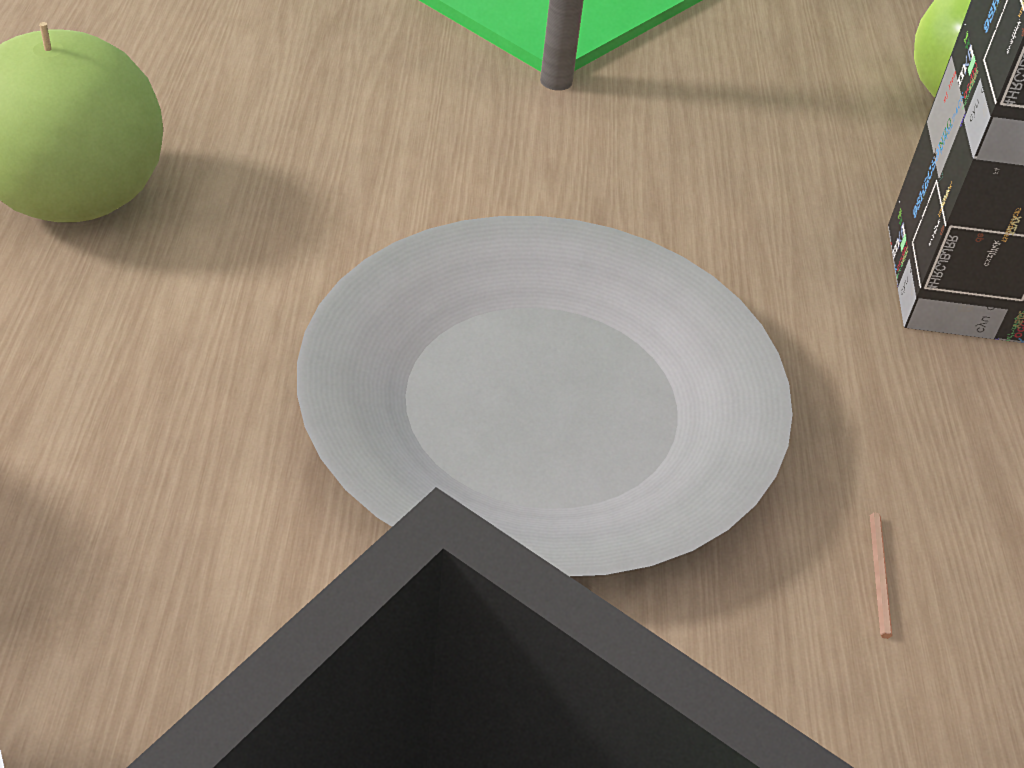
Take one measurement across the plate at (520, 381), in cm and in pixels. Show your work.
True span ≈ 16.6 cm
Edge pixels: (310, 323), (783, 455)
Span in pixels = √((783 - 310)² + (455 - 323)²) = 491 px
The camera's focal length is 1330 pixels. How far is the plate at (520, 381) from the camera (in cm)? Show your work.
Distance from the camera = focal length × true span / span in pixels = 1330 × 16.6 / 491 = 45.0 cm
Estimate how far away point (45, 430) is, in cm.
43.8
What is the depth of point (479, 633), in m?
0.22
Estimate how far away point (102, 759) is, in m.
0.36
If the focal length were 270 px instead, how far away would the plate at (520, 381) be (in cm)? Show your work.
Distance from the camera = focal length × true span / span in pixels = 270 × 16.6 / 491 = 9.1 cm
